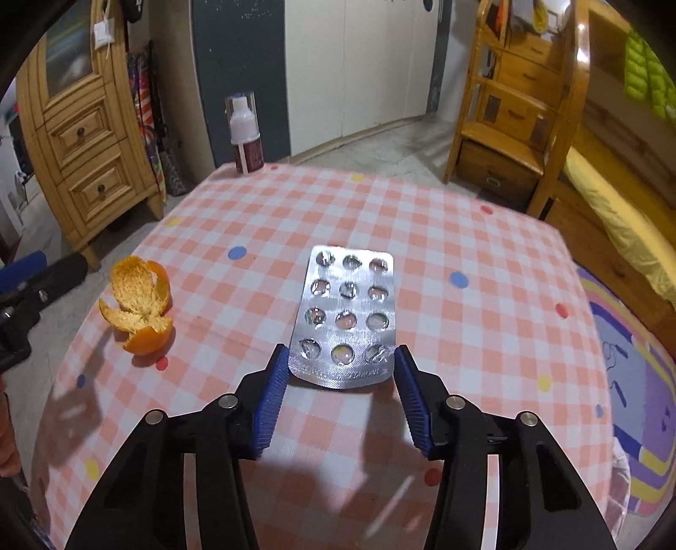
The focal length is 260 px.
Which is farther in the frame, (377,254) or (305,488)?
(377,254)

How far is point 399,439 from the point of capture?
0.107 metres

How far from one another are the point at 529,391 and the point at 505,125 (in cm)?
141.6

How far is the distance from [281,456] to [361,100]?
159.0 centimetres

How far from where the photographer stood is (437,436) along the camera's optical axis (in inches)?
2.53

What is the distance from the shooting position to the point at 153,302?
0.468ft

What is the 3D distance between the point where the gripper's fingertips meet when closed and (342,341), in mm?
11

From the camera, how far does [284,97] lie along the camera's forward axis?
0.850 metres

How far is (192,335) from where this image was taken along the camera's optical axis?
0.452 feet

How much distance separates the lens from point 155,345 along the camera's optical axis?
11.7 centimetres

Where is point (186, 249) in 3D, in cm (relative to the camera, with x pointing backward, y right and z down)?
(-18.6, -12.7, -3.2)

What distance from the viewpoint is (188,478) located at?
0.087m

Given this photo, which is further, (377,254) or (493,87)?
(493,87)

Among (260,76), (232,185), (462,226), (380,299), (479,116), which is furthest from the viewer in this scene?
(479,116)

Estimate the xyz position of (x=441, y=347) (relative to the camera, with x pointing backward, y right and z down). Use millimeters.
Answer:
(-138, 57, 34)

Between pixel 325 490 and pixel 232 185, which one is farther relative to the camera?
pixel 232 185

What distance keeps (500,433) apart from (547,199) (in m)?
1.175

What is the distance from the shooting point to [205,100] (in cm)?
61.6

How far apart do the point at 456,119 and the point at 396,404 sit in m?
2.644

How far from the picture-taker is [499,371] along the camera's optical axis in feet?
0.418

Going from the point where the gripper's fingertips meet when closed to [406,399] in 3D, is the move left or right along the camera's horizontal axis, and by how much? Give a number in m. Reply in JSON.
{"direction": "right", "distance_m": 0.025}

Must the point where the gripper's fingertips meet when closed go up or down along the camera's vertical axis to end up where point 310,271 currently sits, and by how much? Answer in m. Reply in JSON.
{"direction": "up", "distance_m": 0.047}

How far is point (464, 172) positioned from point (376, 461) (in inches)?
52.46

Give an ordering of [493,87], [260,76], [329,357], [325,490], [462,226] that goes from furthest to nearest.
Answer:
1. [493,87]
2. [260,76]
3. [462,226]
4. [329,357]
5. [325,490]

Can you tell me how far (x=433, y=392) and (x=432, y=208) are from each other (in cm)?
18.7

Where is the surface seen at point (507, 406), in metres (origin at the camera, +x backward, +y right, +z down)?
(-0.114, 0.093, 0.067)

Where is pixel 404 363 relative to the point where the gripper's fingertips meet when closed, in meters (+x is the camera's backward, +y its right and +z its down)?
(0.025, 0.026, -0.005)
